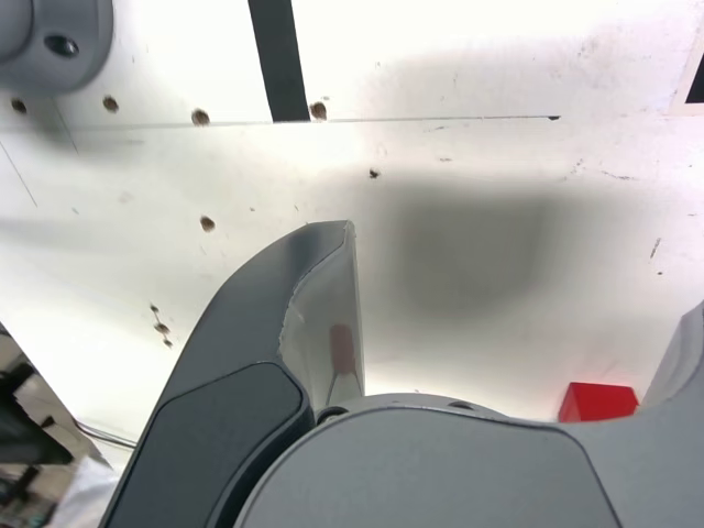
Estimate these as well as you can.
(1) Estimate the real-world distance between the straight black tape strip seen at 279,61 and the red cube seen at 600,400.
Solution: 0.283 meters
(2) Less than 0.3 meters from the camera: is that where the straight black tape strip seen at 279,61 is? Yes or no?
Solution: Yes
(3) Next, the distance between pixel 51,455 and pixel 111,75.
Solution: 1.410 meters
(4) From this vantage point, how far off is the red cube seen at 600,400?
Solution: 0.280 meters
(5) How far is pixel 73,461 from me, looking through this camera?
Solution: 1.287 meters
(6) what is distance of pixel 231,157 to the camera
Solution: 0.237 meters
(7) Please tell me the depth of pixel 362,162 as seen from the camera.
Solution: 0.226 meters
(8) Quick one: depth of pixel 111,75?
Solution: 0.220 meters
